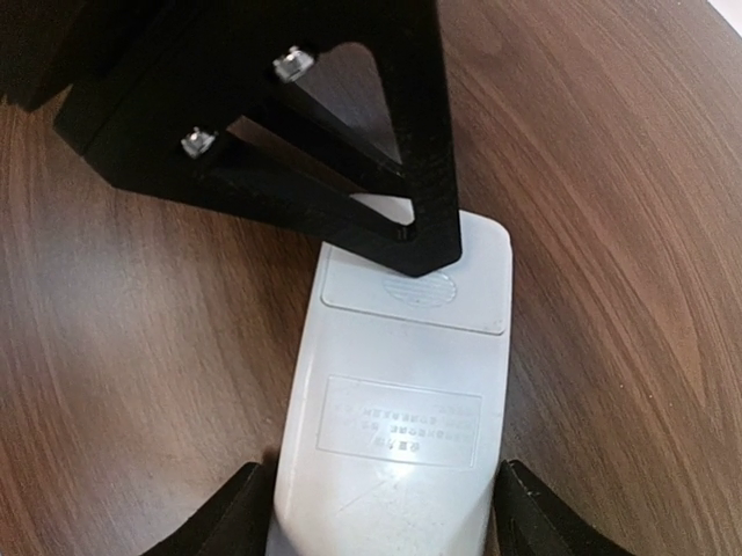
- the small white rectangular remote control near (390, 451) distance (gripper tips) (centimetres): 1.6
